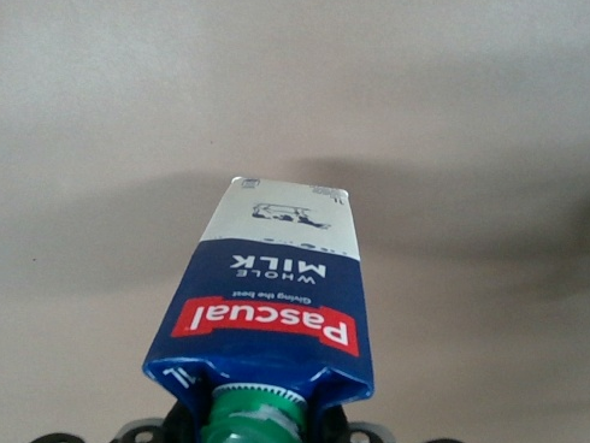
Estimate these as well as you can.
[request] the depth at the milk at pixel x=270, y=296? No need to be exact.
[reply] 16 centimeters
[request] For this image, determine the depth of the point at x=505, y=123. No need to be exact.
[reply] 39 centimeters
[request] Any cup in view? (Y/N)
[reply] N
